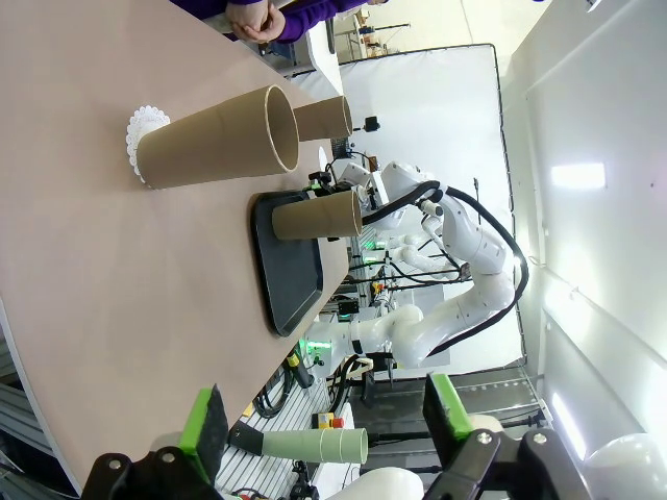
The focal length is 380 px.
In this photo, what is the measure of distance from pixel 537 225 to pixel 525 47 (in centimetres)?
212.7

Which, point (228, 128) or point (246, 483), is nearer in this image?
point (228, 128)

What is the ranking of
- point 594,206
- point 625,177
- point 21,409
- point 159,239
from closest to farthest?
1. point 159,239
2. point 21,409
3. point 625,177
4. point 594,206

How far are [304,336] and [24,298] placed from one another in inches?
39.15

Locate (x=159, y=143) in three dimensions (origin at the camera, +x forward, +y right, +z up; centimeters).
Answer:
(34.0, -16.6, 11.5)

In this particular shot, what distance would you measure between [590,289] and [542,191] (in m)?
1.386

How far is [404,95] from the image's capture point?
373.2cm

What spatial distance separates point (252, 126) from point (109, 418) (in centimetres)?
28.9

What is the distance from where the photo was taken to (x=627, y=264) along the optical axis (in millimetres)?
2236

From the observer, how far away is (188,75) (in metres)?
0.459

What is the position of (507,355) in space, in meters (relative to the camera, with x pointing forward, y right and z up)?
(3.976, 2.103, -1.133)

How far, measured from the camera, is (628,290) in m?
2.223

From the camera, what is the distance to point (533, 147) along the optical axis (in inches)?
147.50

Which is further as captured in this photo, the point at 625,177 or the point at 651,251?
the point at 625,177

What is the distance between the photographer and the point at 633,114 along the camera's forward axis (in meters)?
1.954

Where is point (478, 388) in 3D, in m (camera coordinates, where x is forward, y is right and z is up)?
(3.740, 1.661, -1.413)

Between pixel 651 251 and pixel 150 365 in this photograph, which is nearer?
pixel 150 365

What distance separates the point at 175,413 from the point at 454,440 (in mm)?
368

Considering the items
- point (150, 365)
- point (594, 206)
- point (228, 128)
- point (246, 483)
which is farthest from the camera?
point (594, 206)

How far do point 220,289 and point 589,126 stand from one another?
3.430 m

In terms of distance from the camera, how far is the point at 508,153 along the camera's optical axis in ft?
12.502

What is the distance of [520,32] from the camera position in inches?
132.39

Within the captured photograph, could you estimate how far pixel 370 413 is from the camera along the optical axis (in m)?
3.840
